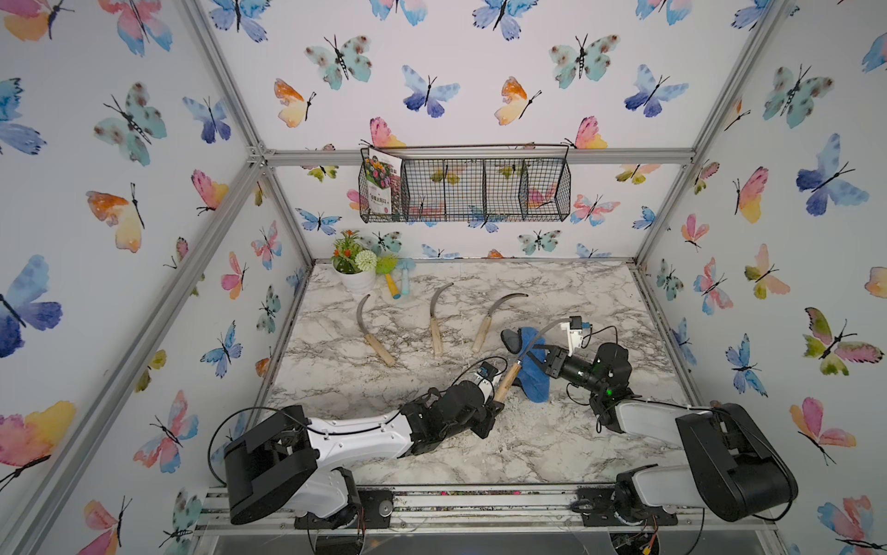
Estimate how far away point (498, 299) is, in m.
1.126
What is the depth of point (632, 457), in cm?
82.6
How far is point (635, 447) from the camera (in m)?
0.837
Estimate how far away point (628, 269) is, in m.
1.208
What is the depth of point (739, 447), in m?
0.493
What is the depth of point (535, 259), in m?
1.262
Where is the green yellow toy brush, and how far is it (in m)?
(386, 266), 1.201 m
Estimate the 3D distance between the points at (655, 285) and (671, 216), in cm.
23.3
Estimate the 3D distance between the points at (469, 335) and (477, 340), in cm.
3.8
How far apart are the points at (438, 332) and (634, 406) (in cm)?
55.8
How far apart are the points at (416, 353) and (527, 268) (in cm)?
49.6
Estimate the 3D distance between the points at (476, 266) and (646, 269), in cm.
60.9
